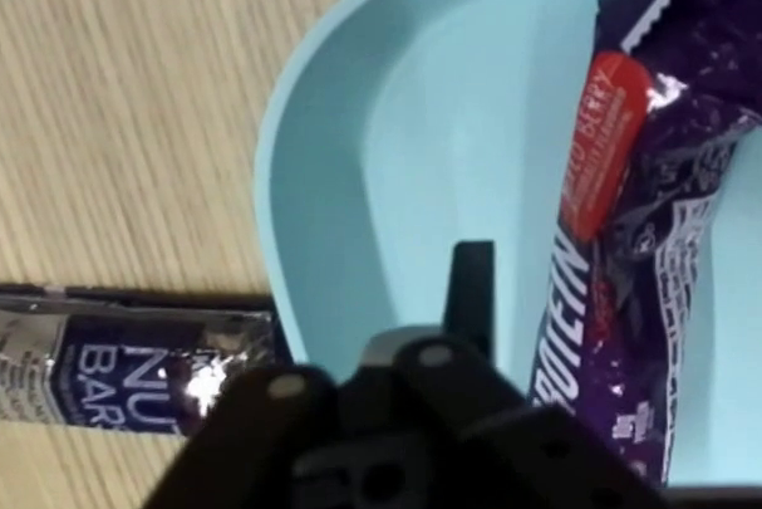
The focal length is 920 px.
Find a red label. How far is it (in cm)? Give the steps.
Position in the image: (609, 118)
Opposite edges: (572, 233), (628, 58)
Apparent size = √((628 - 572)² + (233 - 58)²) = 184 px
True size ≈ 3.8 cm
Depth = focal length · true size / apparent size = 920 · 3.8 / 184 = 19.0 cm
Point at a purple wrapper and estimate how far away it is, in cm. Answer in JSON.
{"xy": [692, 81], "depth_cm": 17.1}
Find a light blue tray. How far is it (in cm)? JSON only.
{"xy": [419, 112], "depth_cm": 22.3}
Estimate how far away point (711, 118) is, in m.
0.175
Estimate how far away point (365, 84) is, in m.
0.220
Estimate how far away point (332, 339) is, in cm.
22.7
